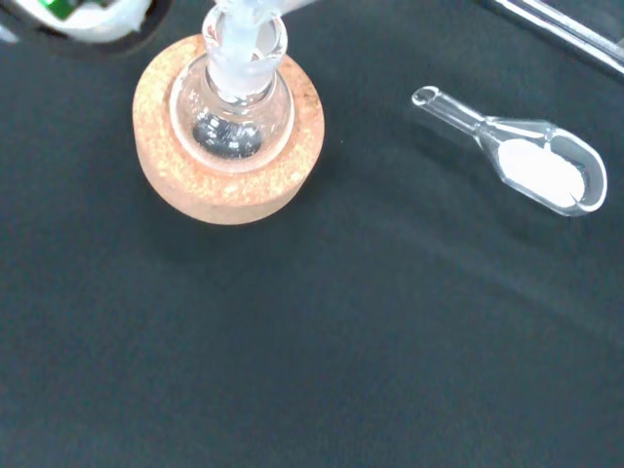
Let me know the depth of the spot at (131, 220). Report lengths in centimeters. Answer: 25.5 cm
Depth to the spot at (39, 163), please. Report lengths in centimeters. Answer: 25.2 cm
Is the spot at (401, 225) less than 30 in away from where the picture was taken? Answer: Yes
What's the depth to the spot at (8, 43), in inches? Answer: 10.3 in
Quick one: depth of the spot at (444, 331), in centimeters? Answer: 27.7 cm
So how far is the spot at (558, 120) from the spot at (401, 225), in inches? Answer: 4.5 in
